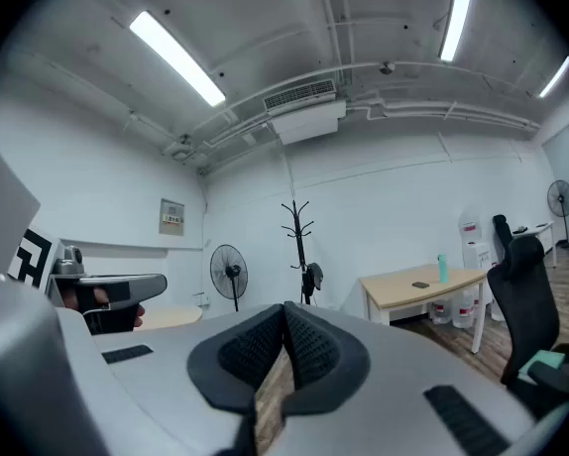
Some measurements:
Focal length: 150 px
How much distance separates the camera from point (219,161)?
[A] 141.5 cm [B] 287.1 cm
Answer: B
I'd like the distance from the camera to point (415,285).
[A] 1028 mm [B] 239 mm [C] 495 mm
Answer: A
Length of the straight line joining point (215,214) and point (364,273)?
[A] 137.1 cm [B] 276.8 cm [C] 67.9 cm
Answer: B
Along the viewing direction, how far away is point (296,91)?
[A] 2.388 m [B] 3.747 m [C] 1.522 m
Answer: C
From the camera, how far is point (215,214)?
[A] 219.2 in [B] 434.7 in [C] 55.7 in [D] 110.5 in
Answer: D
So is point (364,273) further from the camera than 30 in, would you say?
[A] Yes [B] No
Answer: A
